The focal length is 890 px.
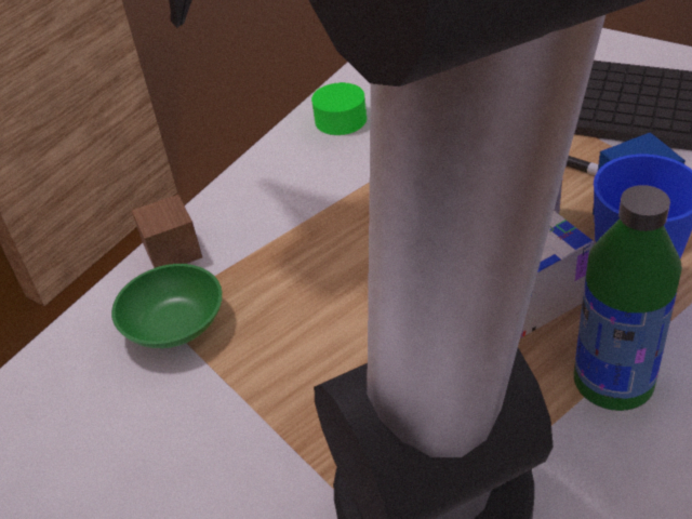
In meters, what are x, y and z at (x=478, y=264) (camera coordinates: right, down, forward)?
(0.053, 0.002, 0.352)

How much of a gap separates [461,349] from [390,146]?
122 mm

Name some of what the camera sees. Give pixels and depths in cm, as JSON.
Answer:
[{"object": "bottle", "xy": [627, 304], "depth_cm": 57.9}, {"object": "cap", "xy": [338, 108], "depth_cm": 93.1}, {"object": "cube", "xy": [168, 233], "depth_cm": 79.1}]

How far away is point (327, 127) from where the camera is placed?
944 millimetres

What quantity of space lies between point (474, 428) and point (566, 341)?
258 mm

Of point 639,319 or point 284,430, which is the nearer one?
point 639,319

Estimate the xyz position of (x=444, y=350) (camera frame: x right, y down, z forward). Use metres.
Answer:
(0.045, 0.042, 0.403)

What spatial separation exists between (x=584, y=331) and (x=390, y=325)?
26.6 cm

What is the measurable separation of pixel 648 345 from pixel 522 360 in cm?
14.0

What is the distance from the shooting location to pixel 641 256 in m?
0.564

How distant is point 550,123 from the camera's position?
30.0 centimetres

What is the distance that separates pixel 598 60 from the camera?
1.009 metres

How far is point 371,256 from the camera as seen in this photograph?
398 millimetres

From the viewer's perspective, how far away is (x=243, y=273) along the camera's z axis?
0.804m

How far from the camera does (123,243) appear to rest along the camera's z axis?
2321 millimetres

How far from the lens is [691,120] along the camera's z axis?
0.880m
